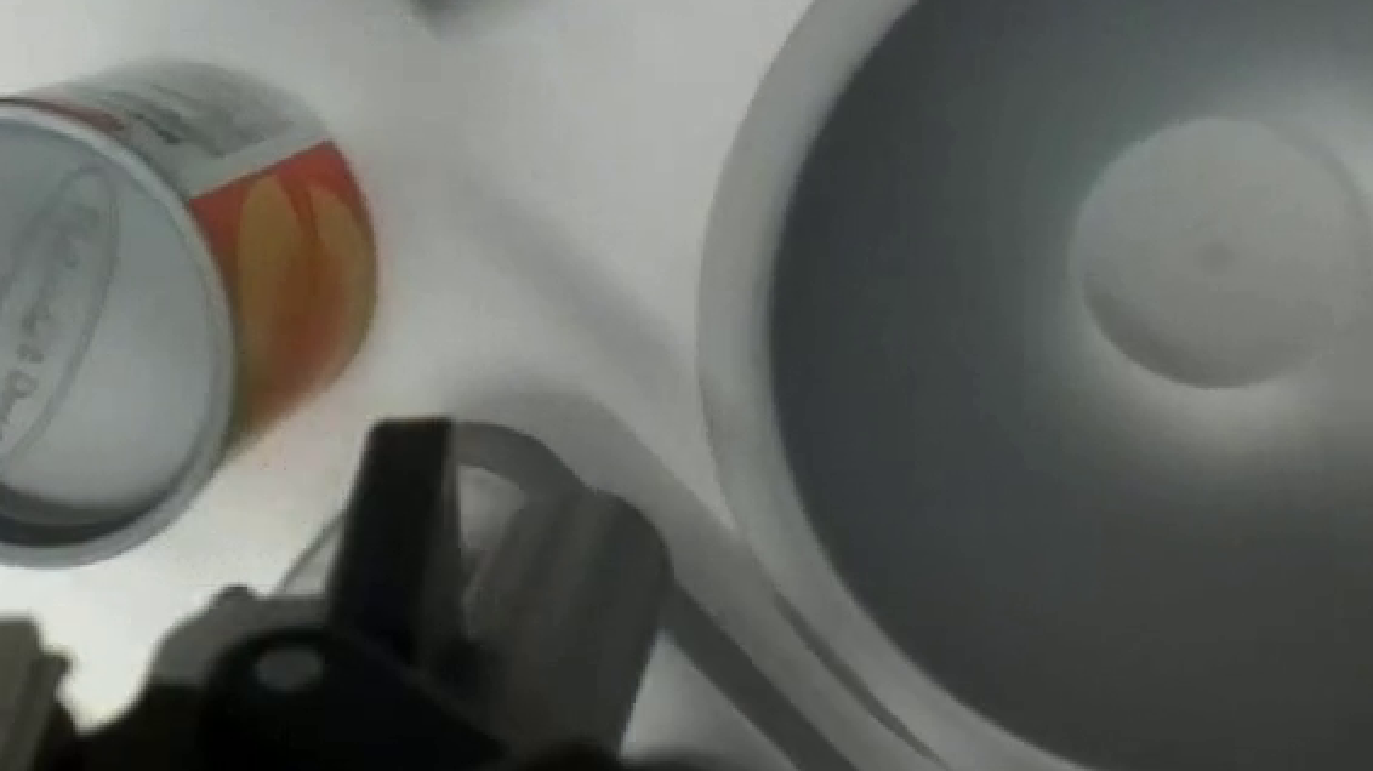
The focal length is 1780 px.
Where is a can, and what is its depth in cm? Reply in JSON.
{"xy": [81, 255], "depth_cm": 25.0}
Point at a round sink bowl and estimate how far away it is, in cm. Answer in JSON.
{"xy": [1320, 117], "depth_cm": 28.0}
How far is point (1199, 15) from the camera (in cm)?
27.4
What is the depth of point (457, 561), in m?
0.14
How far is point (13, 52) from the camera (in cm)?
30.4
